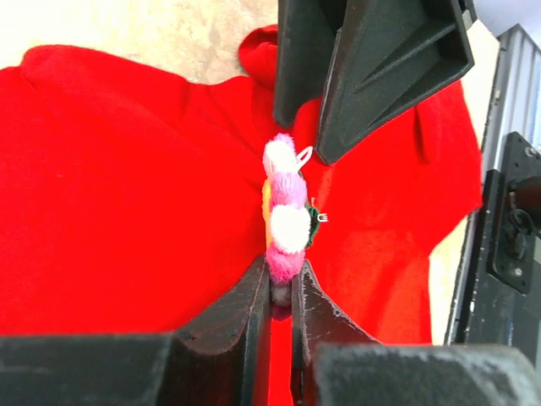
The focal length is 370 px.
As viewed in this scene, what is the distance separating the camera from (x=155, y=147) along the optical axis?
0.813 ft

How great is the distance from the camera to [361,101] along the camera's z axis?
16.1 centimetres

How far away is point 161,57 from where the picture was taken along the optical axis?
0.875 ft

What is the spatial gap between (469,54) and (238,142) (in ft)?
0.55

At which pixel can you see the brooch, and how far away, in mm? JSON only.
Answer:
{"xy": [285, 216], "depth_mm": 115}

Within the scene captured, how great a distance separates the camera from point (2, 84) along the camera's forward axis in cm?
21.9

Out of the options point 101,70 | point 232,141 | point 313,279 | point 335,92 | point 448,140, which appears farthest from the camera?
point 448,140

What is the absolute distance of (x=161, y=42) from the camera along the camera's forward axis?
26.9 cm

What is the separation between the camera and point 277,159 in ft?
0.42

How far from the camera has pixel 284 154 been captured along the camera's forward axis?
12.9cm

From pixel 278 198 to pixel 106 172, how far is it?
15.2cm

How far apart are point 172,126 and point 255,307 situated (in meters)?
0.19

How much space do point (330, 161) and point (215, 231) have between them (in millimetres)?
110

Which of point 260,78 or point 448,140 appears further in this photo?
point 448,140

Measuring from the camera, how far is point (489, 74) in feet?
1.55

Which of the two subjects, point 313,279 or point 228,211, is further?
point 228,211

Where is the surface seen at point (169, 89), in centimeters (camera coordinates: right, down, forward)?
(-7.0, -8.0, 26.2)

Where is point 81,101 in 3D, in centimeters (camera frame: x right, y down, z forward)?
(-11.5, -6.2, 23.4)
